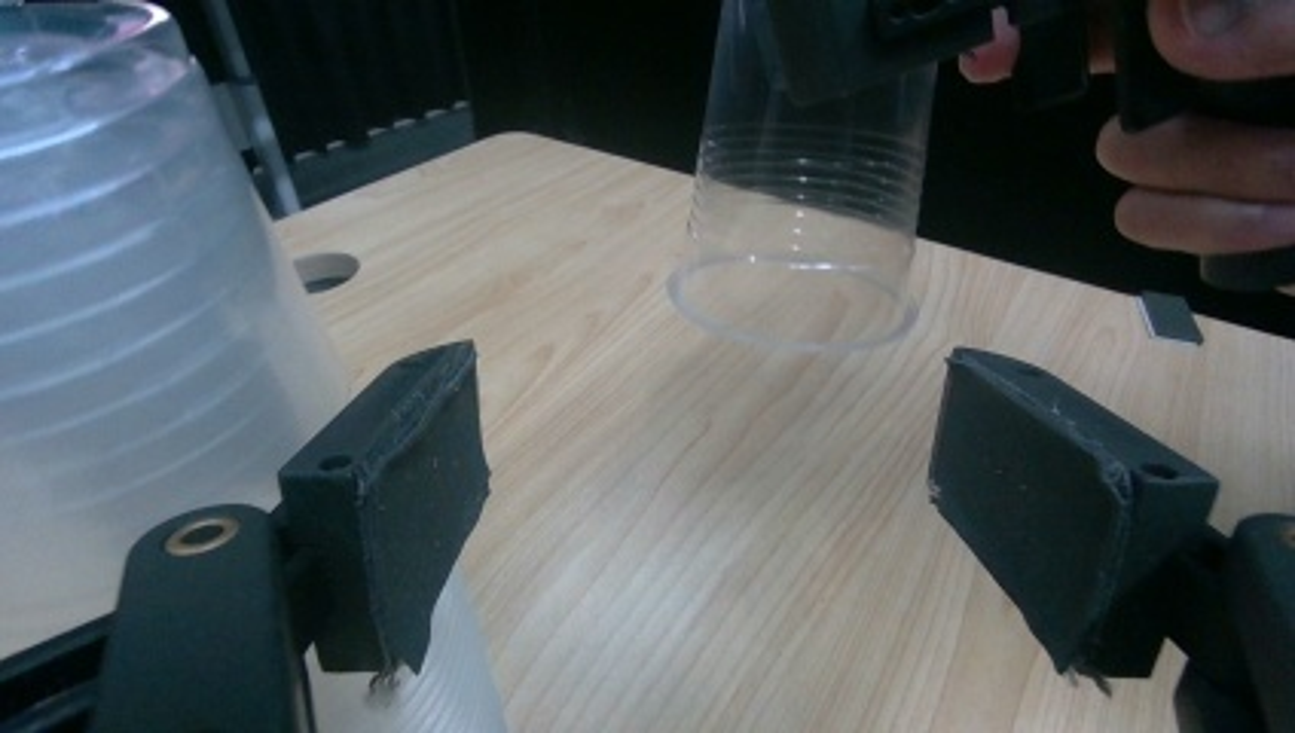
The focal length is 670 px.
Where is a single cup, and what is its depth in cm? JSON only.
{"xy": [801, 184], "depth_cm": 15.3}
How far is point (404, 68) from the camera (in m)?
2.29
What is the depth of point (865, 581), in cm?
22.7
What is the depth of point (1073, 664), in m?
0.07
